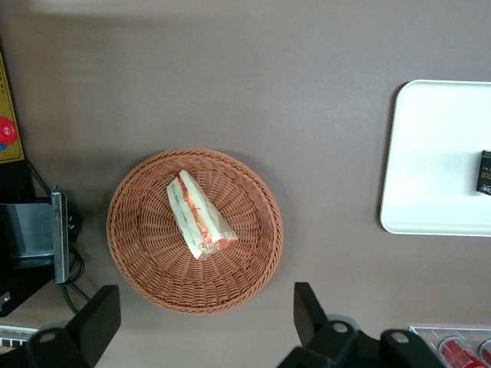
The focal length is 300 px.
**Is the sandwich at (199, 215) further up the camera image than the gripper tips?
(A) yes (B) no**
A

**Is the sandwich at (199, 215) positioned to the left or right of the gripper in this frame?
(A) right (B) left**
B

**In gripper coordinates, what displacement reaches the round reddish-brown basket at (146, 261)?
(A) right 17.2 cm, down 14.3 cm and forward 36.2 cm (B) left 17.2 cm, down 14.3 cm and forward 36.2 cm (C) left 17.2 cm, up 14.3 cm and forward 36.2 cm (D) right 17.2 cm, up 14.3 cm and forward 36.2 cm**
B

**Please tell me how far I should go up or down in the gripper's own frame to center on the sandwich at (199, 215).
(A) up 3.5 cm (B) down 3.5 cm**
B

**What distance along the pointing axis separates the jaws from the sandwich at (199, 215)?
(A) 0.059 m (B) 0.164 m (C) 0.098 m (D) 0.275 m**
D

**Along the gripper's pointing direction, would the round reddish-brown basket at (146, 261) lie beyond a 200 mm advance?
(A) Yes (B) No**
A

